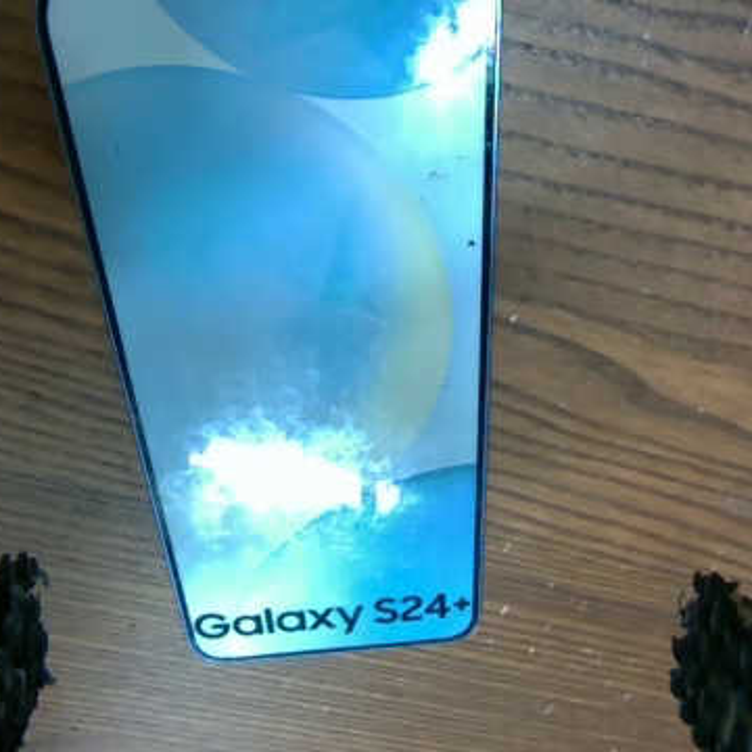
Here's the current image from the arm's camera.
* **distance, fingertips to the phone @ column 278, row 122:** 0.082 metres
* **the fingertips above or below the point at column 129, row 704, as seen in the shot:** above
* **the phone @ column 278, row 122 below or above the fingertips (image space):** above
